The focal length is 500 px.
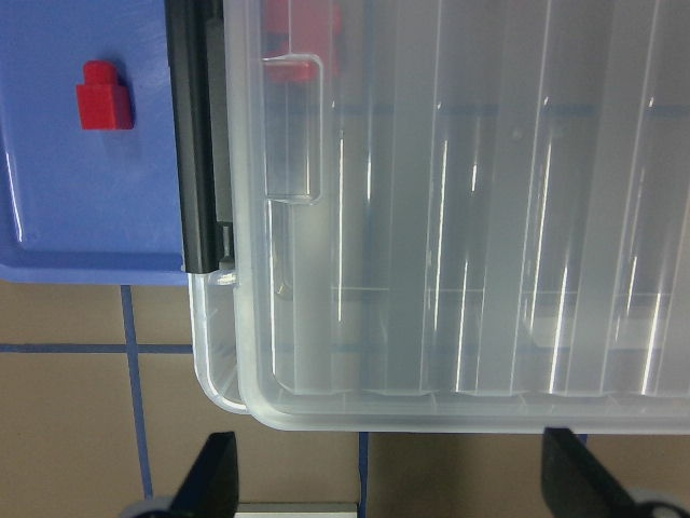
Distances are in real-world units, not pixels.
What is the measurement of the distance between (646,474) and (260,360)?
0.50m

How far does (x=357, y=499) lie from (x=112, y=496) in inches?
10.85

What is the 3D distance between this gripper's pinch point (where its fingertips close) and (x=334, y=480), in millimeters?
438

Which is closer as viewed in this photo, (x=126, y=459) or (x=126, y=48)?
(x=126, y=48)

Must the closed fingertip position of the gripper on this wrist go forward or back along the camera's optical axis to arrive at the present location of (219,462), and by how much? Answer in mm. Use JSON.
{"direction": "back", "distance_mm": 33}

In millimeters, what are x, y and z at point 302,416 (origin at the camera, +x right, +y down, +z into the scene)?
(-27, 91, 287)

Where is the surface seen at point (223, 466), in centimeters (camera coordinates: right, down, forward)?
(-3.3, 5.5, 13.1)

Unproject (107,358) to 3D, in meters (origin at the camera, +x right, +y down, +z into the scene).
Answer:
(-0.251, 0.104, 0.515)

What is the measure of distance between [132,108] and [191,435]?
34.0 centimetres

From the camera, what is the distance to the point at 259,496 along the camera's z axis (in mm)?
560

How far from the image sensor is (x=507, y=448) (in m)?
0.55

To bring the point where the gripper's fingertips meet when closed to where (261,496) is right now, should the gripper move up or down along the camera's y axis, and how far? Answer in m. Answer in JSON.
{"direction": "down", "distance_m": 0.210}

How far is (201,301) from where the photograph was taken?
294 millimetres

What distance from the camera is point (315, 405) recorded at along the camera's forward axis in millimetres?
292

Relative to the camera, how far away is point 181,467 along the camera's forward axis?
1.805 ft

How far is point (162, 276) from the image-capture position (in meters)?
0.47

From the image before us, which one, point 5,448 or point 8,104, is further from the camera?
point 5,448

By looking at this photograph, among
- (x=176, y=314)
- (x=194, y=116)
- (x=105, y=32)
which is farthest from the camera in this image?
(x=176, y=314)

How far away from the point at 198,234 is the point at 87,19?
28.5 centimetres

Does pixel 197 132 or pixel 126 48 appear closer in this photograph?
pixel 197 132

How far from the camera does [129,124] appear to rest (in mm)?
449

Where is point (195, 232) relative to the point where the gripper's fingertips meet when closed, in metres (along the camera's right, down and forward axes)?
(-0.098, -0.073, 0.118)

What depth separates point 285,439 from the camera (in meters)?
0.54

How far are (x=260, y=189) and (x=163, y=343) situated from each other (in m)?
0.30

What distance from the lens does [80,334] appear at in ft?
1.67

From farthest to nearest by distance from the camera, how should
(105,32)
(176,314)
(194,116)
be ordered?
(176,314)
(105,32)
(194,116)

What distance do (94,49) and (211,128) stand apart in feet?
0.83
